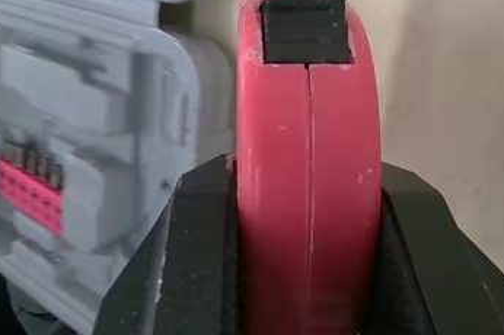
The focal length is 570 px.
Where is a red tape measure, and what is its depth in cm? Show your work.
Pixel: (297, 67)
Edges: (236, 158), (380, 158)
Size in the image = 380 - 236 = 144 px
Real size ≈ 1.8 cm
Distance = focal length * real size / size in the image = 570 * 1.8 / 144 = 7.1 cm
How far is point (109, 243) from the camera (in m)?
0.202
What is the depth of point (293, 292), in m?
0.070
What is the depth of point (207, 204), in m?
0.071
